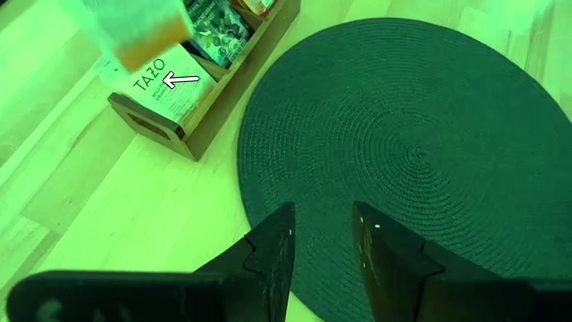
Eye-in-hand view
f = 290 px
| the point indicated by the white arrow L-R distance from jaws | 4.6 in to the left. |
